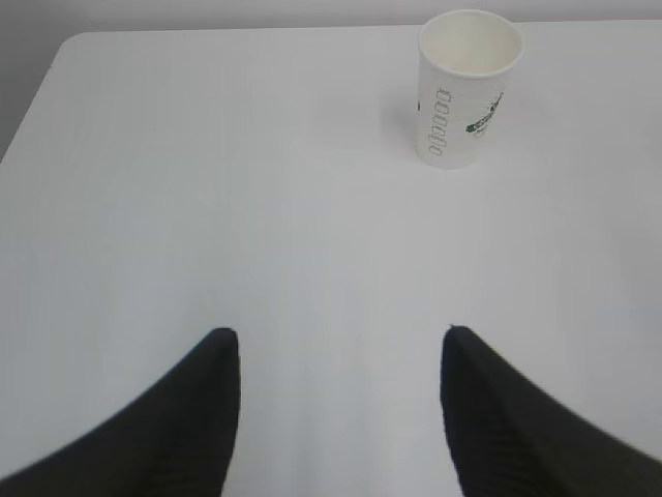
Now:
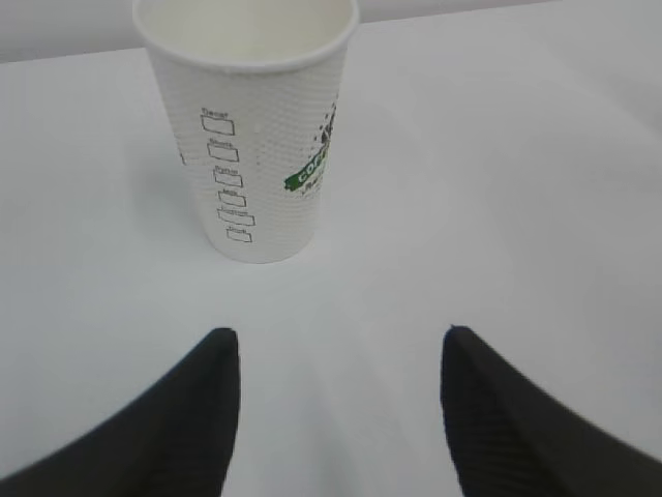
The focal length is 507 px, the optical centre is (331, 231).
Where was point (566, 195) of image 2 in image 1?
[646, 170]
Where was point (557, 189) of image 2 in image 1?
[641, 166]
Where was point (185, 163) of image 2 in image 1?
[420, 109]
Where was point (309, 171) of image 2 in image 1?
[480, 124]
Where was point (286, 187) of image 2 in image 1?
[466, 130]
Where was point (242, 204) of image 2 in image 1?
[442, 134]
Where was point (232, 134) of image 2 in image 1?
[448, 101]
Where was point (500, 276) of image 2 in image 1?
[576, 205]
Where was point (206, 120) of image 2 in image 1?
[439, 93]
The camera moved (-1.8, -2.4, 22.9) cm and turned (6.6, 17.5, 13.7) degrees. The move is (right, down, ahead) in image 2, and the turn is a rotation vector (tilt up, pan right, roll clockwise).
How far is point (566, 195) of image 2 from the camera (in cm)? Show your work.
Match in image 1: (646, 170)
Lens distortion: small
Without the rotation = (646, 170) rotated by (-6.6, -17.5, -13.7) degrees = (446, 186)
Shift in x = 446 - 566 = -120 px
Pixels from centre = 446 - 331 = 115 px
Depth = (focal length * move right - pixels from centre * move ahead) / shift = (507 * (-1.8) - 115 * 22.9) / (-120) = (-912.6 - 2633.5) / (-120) = -3546.1 / (-120) = 29.6 cm
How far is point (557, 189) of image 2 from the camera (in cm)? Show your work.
Match in image 1: (641, 166)
Lens distortion: small
Without the rotation = (641, 166) rotated by (-6.6, -17.5, -13.7) degrees = (442, 184)
Shift in x = 442 - 557 = -115 px
Pixels from centre = 442 - 331 = 111 px
Depth = (focal length * move right - pixels from centre * move ahead) / shift = (507 * (-1.8) - 111 * 22.9) / (-115) = (-912.6 - 2541.9) / (-115) = -3454.5 / (-115) = 30.0 cm
